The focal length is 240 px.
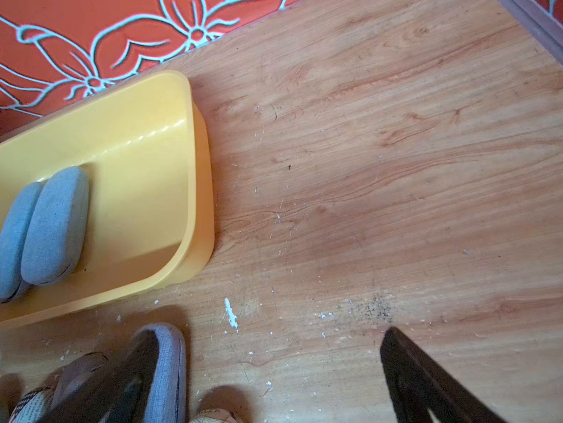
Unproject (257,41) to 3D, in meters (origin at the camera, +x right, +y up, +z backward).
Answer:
(-0.040, 0.257, -0.377)

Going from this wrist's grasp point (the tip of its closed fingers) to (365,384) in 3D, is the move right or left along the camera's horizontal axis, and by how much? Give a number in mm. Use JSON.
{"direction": "right", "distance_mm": 71}

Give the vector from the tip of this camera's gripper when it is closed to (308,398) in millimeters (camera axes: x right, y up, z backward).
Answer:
(26, -96, -105)

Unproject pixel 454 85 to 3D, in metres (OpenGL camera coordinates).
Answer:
(0.189, 0.129, -0.266)

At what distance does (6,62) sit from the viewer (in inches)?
15.58

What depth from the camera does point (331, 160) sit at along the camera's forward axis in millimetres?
272

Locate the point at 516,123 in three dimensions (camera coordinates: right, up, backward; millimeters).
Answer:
(226, 79, -237)

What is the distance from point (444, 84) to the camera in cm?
27.0

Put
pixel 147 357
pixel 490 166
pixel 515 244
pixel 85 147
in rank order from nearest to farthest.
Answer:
pixel 147 357
pixel 515 244
pixel 490 166
pixel 85 147

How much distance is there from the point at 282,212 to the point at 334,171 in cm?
7.1

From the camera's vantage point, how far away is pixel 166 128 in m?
0.344

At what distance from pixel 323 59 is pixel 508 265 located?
29.7 centimetres

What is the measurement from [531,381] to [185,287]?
29.6cm

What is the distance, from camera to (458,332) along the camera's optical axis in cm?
19.3

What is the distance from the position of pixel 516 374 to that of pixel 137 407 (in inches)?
9.48

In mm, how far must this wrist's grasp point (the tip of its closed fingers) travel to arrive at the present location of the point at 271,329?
141

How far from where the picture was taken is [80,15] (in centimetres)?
36.4

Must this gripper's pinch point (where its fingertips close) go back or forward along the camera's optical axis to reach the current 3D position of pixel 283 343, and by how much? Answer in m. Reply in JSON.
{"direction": "forward", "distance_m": 0.124}

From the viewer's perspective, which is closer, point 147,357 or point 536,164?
point 147,357

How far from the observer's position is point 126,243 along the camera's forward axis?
0.301 meters

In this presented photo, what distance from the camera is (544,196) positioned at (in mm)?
211

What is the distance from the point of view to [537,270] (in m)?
0.194

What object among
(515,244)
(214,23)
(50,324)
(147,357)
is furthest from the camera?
(214,23)

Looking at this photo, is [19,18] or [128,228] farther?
[19,18]

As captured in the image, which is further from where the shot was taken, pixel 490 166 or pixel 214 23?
pixel 214 23

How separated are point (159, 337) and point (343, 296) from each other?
0.174 m

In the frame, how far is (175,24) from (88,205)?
32.0cm
